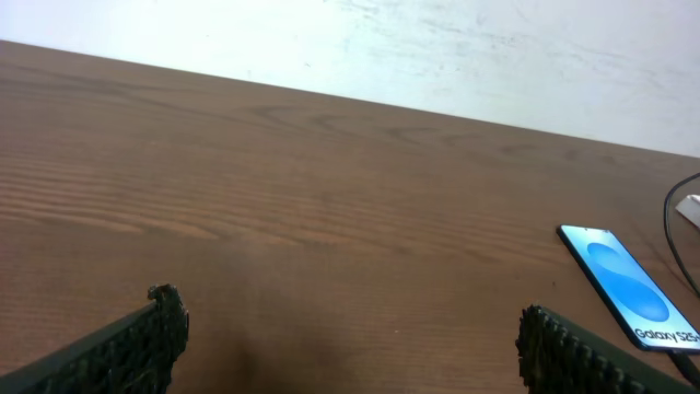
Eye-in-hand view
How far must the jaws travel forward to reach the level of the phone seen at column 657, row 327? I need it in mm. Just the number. 171
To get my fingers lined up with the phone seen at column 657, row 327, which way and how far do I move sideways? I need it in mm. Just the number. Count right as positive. 285
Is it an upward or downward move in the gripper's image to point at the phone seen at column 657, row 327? down
